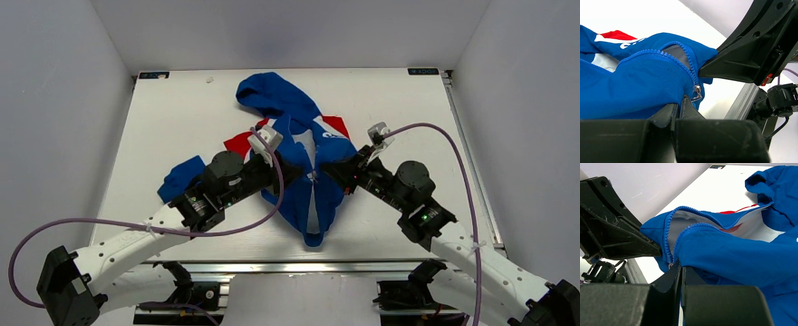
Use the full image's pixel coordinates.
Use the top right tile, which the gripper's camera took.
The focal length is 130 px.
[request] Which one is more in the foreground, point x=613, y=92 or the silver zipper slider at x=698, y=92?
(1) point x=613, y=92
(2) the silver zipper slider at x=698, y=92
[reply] (1)
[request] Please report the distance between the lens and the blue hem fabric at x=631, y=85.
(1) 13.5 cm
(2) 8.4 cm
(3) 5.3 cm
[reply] (1)
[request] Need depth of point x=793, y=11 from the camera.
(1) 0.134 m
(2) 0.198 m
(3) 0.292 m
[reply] (1)
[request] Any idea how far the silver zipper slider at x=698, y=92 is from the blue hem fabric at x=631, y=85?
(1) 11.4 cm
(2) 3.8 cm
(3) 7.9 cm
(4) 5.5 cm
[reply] (3)
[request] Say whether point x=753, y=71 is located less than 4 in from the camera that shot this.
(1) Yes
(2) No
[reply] (2)
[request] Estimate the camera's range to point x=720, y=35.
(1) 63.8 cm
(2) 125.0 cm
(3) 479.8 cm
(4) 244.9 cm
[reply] (1)
